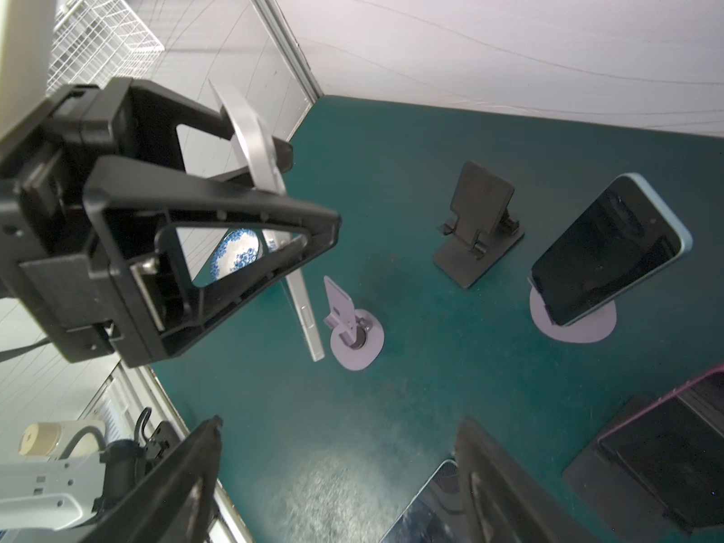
Rotate the picture 90 degrees clockwise: which edge, top or bottom, is the silver phone at <252, 136> now closer to? -> Top
With sorted(objs, key=lambda o: -o.x), would the silver phone at <252, 136> appear after or before a detection at the image's centre column? -> After
